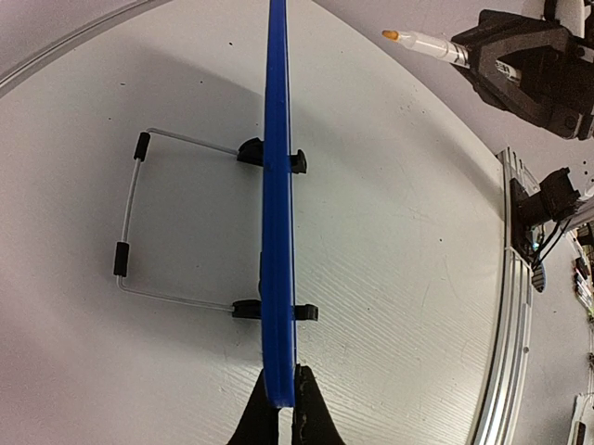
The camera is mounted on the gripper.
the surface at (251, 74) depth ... 37.9cm
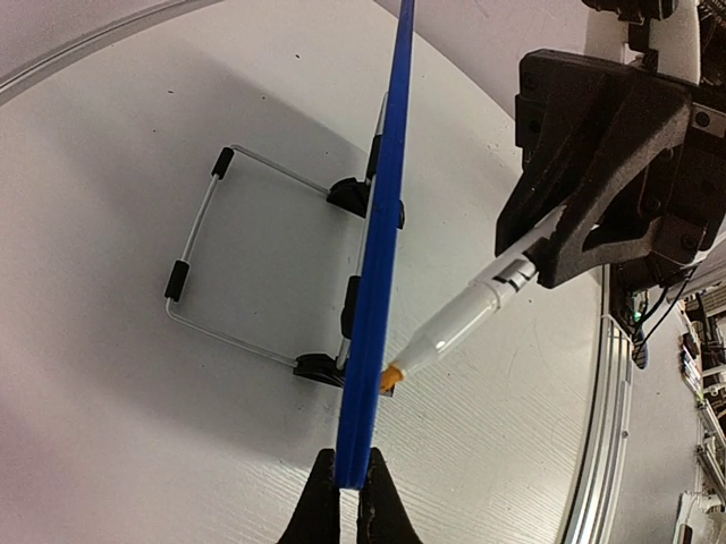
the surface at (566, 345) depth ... 43.4cm
